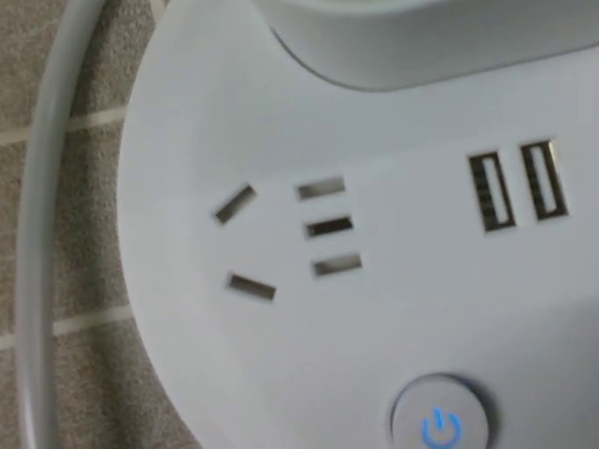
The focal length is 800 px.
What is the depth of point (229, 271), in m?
0.131
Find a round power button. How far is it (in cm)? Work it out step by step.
Pixel: (439, 421)
Edges: (393, 411), (485, 411)
Span in the image = 485 - 393 = 92 px
Physical span ≈ 1.4 cm
Depth = focal length * physical span / span in the image = 800 * 1.4 / 92 = 12.2 cm
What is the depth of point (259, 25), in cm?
13.5
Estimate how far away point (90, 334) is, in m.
0.158
